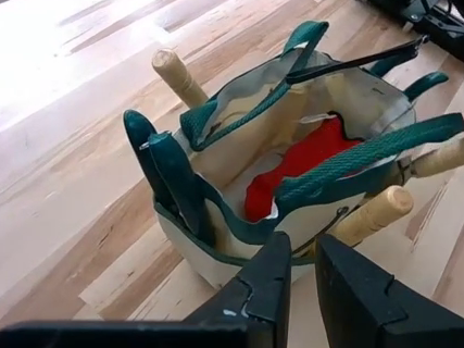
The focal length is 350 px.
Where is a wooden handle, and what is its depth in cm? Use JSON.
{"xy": [171, 69], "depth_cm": 21.4}
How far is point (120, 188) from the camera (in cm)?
34.7
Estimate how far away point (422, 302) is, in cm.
6.3
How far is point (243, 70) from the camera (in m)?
0.462
